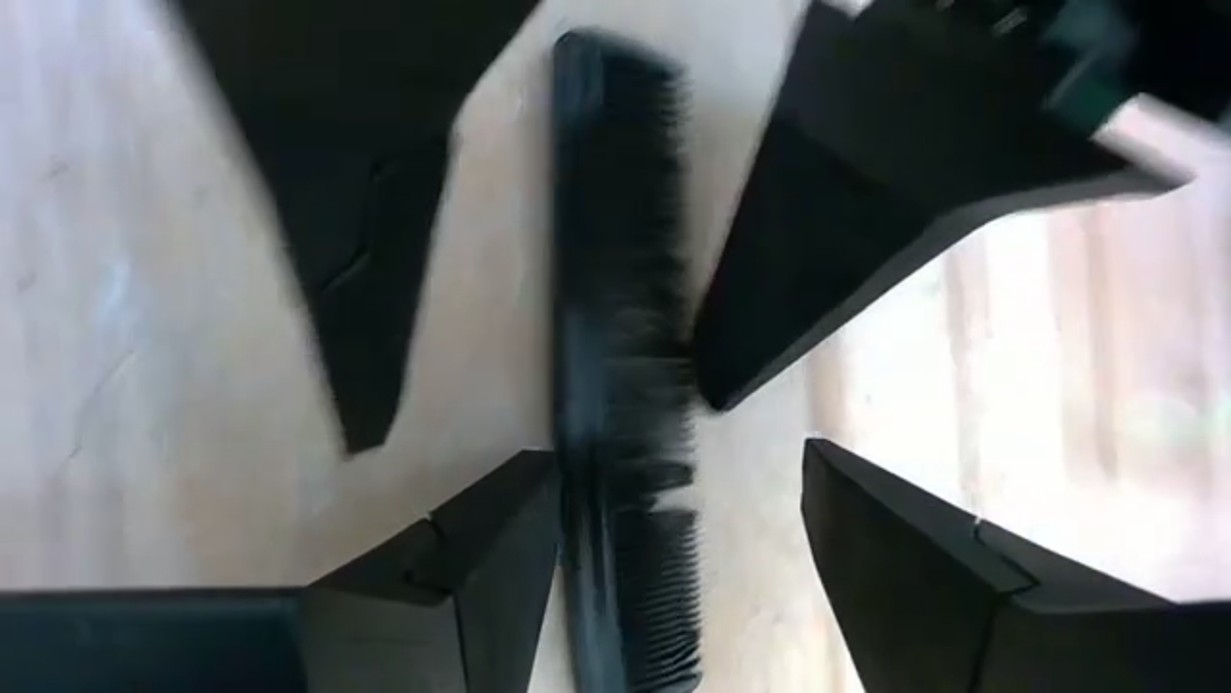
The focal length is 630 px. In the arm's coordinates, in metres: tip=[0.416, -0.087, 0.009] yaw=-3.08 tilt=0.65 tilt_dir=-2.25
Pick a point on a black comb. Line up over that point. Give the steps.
Black comb: at (616, 385)
Going straight down, the gripper lands at: (660, 459)
Offset right in the image ~ -0.009 m
Offset up in the image ~ 0.014 m
Image right, in the arm's axes = (cos(yaw), sin(yaw)) = (cos(-3.08), sin(-3.08)) = (-0.998, -0.062)
Image up, in the arm's axes = (-sin(yaw), cos(yaw)) = (0.062, -0.998)
Move = offset right * image right + offset up * image up = -0.009 * (-0.998, -0.062) + 0.014 * (0.062, -0.998) = (0.010, -0.013) m
Goal = tip + move = (0.416, -0.087) + (0.010, -0.013) = (0.426, -0.100) m
Length of the move = sqrt(0.010**2 + (-0.013)**2) = 0.016 m
Lined up before the move (within 0.02 m)? 0.016 < 0.02, so yes
